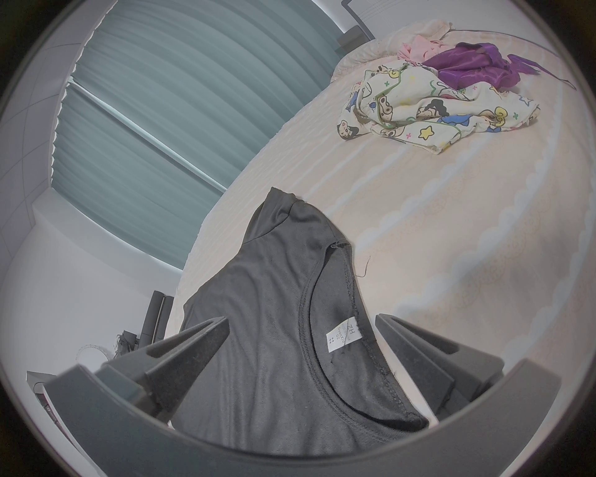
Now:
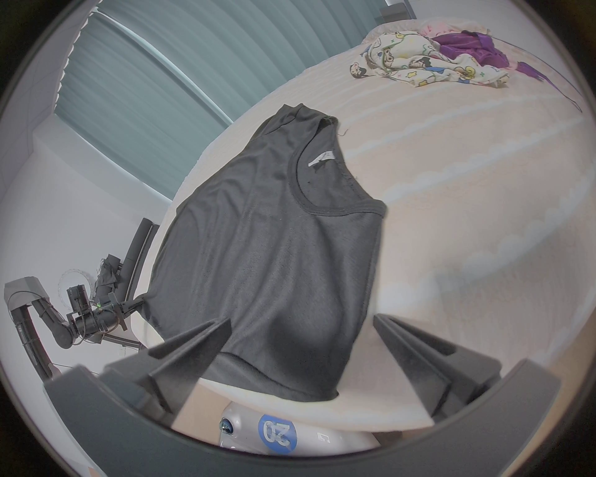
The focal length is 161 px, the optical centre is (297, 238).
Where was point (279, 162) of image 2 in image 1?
[286, 309]
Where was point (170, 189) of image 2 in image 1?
[177, 258]
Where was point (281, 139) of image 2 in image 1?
[280, 255]
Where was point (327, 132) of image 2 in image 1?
[340, 265]
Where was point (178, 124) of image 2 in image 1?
[174, 196]
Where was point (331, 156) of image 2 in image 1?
[356, 327]
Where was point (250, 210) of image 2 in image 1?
[265, 375]
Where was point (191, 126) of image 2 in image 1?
[187, 197]
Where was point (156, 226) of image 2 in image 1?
[169, 299]
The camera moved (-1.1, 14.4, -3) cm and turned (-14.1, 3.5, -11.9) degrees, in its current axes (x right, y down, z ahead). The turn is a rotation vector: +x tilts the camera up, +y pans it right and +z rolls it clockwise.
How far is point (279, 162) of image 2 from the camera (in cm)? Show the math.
Same point in image 1: (286, 309)
Lens distortion: small
Corrected for the turn = (286, 309) rotated by (14.1, -3.5, 11.9) degrees = (268, 262)
Shift in y = 262 - 162 = 100 px
Pixels from centre = 262 - 238 = 24 px
Depth = (focal length · move down - pixels from centre · move ahead) / shift = (161 · 14.4 - 24 · (-3)) / 100 = (2318.4 - (-72)) / 100 = 2390.4 / 100 = 23.9 cm
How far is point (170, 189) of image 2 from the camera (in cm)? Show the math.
Same point in image 1: (177, 258)
Lens distortion: too large to triangulate
Depth ≈ 188.7 cm
